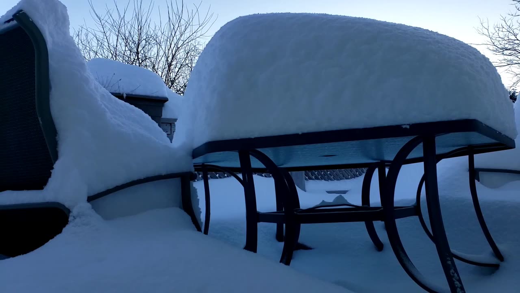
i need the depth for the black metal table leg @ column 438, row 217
2003 mm
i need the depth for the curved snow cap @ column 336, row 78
1985 mm
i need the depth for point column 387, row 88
1910 mm
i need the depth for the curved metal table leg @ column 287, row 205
2430 mm
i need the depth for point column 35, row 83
2094 mm
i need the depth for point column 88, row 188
2117 mm
